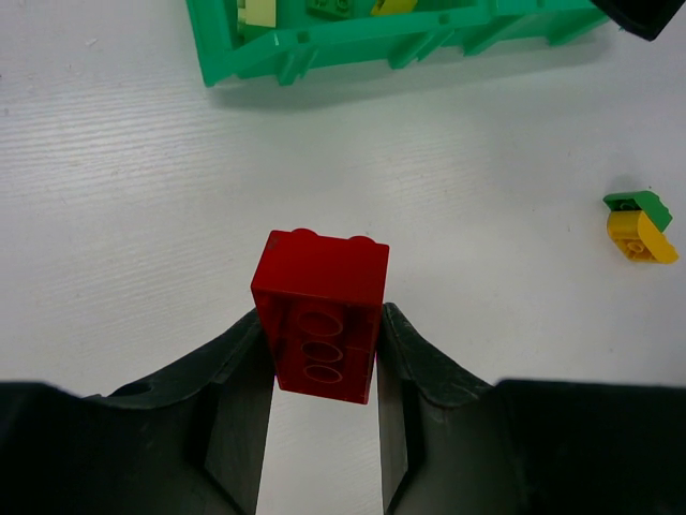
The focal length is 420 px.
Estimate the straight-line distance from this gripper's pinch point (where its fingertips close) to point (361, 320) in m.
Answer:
0.045

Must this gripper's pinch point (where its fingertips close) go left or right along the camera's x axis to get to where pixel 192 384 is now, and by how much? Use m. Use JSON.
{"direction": "left", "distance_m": 0.021}

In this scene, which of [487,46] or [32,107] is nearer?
[32,107]

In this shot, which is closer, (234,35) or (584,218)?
(234,35)

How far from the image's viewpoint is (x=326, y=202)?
321mm

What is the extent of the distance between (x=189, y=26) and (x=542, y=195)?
1.034 feet

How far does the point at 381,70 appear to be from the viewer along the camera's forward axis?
32.4 cm

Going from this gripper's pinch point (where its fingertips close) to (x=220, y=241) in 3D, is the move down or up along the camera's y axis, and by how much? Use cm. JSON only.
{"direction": "up", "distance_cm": 3.3}

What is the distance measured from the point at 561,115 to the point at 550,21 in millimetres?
82

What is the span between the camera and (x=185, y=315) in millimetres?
300

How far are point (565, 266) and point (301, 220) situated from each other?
24.9 cm

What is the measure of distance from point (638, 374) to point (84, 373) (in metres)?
0.497

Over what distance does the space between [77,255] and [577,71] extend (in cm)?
43.3

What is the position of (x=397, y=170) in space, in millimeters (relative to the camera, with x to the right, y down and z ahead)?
(47, -75, 334)

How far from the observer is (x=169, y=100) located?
0.286 m

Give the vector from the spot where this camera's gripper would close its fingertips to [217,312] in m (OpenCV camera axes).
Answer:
(-0.083, 0.019, 0.156)

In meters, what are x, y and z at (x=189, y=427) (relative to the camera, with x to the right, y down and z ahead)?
(-0.022, 0.024, 0.062)

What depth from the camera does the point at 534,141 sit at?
365mm

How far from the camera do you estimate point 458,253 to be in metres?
0.354

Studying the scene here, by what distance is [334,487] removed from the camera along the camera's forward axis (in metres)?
0.341

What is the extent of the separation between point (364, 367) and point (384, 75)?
10.58 inches

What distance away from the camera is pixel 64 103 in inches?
10.62

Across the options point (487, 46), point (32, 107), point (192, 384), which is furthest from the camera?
point (487, 46)

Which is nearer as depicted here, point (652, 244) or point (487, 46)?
point (487, 46)

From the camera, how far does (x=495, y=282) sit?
36.6 cm

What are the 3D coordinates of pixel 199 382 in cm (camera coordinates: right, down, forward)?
(-2.6, 2.2, 7.8)

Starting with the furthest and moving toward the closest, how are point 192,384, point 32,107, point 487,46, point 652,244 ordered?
point 652,244
point 487,46
point 32,107
point 192,384
